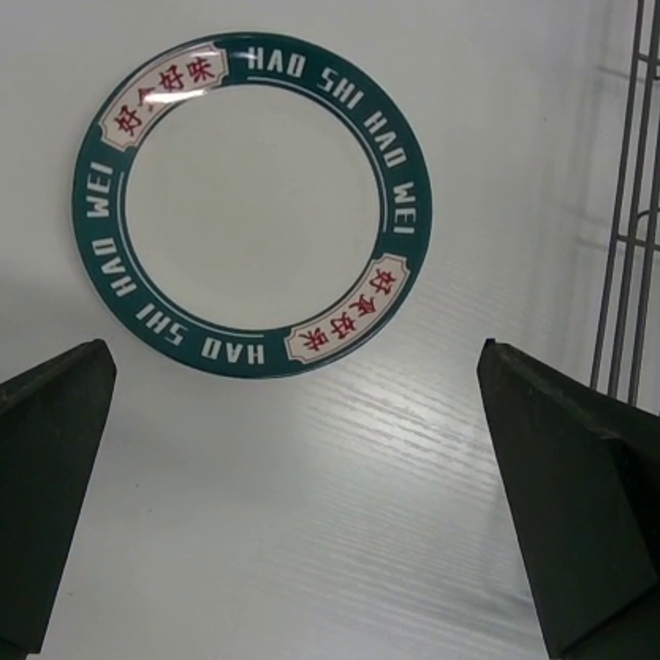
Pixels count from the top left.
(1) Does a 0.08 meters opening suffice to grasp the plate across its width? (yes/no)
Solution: No.
